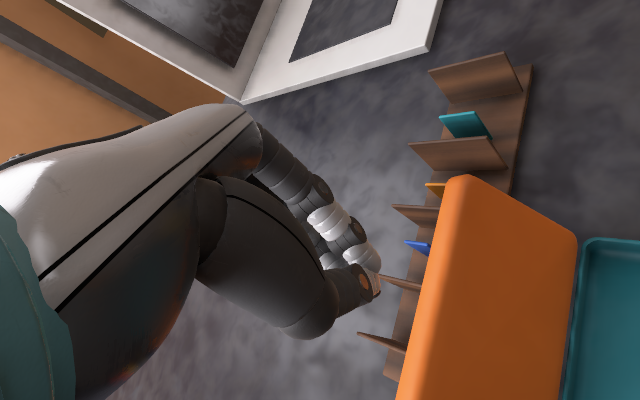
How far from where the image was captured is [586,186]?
283 millimetres

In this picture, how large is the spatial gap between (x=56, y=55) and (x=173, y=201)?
199.2cm

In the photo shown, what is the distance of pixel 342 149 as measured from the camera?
503 millimetres

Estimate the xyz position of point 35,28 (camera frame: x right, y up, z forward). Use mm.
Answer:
(-1324, 798, 1624)

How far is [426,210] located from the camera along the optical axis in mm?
299

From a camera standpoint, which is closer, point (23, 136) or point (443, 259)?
point (443, 259)

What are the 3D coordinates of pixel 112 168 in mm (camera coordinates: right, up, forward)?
(-40, 6, 67)

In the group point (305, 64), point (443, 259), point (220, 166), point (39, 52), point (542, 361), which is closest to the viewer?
point (220, 166)

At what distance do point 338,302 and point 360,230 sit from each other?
2.15 inches

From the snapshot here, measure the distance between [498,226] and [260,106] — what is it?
0.607m

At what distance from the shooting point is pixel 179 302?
0.073m

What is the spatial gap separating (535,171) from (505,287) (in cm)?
15.1

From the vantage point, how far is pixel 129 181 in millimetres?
67

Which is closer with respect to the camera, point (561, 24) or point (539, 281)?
point (539, 281)

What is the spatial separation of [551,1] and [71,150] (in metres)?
0.466

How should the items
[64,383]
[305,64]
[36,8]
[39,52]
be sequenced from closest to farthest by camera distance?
[64,383] < [305,64] < [39,52] < [36,8]

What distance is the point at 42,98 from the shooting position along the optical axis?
1.652 m

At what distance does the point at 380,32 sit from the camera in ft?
1.726

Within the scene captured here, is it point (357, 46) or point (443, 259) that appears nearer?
point (443, 259)

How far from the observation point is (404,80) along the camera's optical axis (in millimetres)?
473

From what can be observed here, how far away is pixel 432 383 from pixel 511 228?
107 mm

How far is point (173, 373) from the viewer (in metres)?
0.568

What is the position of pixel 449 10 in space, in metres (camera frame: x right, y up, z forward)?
(0.173, 0.254, 0.467)
